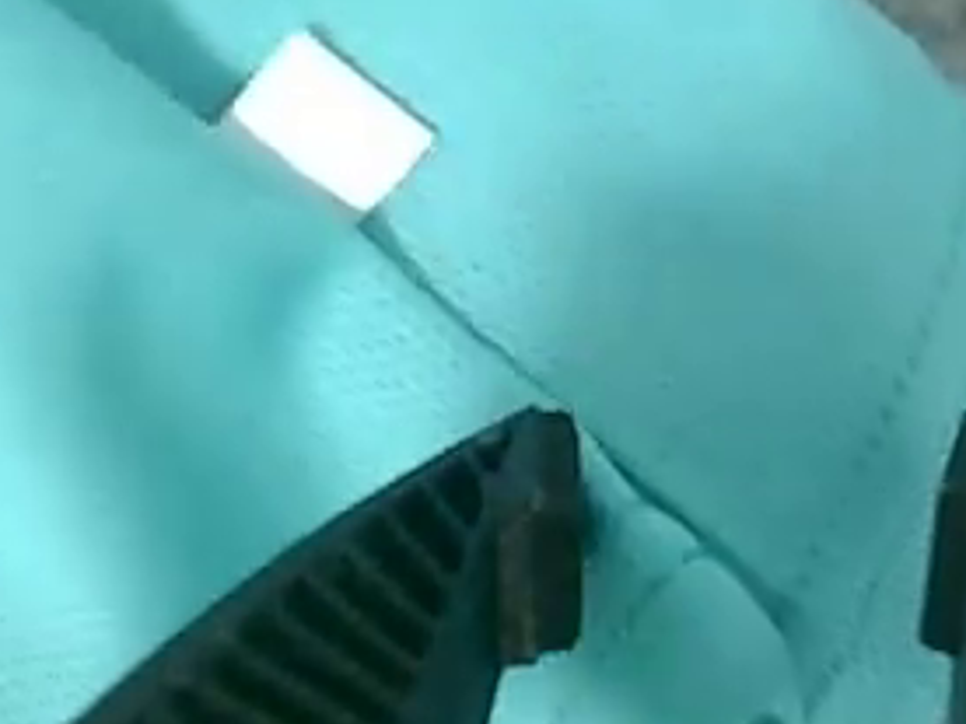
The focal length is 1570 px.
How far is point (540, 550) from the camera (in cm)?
11.5
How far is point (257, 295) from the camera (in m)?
0.122
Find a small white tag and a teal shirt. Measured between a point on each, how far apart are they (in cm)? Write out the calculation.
Small white tag: pixel (330, 124), depth ≈ 12.4 cm
Teal shirt: pixel (64, 410), depth ≈ 12.0 cm
Offset in the image plane ≈ 2.9 cm
Depth offset = 12.4 - 12.0 = 0.4 cm
Straight-line distance = √(offset in the image plane² + depth offset²) = √(2.9² + 0.4²) = 2.9 cm
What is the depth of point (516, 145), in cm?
12.5
